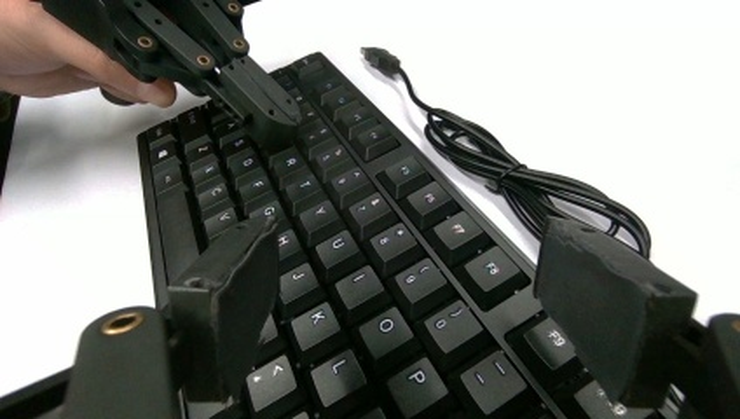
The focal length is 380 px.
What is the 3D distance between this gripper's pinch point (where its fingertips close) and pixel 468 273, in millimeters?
32

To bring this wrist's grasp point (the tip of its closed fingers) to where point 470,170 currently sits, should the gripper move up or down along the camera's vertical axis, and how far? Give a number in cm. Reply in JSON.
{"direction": "up", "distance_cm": 2.5}

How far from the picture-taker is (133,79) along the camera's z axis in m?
0.178

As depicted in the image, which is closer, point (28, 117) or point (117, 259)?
point (117, 259)

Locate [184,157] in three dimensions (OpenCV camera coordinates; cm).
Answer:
(-10.4, -2.9, 21.1)

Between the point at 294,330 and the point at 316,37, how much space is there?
10.01 inches

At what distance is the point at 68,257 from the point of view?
19.4 cm

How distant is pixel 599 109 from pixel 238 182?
0.618 ft

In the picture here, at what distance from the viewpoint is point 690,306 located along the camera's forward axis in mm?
60

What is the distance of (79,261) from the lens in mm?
191

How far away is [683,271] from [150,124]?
303mm

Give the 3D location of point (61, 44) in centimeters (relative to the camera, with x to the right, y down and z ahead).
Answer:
(-13.8, -7.4, 16.9)

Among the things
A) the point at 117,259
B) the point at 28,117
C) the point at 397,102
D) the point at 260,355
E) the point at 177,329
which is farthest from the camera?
the point at 28,117

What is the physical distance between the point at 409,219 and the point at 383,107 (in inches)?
4.21

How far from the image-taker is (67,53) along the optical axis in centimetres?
17.1

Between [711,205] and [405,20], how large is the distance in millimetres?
237

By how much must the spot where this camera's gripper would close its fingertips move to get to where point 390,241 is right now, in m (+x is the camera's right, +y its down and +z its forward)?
(-0.001, 0.005, 0.029)

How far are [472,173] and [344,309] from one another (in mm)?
89

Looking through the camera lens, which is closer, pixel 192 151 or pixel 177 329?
pixel 177 329

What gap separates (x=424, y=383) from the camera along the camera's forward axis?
0.108m

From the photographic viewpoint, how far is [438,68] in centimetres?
24.9

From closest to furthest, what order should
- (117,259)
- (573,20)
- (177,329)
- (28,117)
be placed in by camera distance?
1. (177,329)
2. (117,259)
3. (573,20)
4. (28,117)

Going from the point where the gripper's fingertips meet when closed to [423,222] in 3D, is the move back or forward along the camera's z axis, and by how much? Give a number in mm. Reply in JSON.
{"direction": "forward", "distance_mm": 34}

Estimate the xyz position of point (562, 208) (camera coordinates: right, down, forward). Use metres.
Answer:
(0.081, 0.000, 0.159)

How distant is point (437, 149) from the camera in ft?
0.652

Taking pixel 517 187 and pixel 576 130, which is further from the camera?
pixel 576 130

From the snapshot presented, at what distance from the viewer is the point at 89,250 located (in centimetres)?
19.5
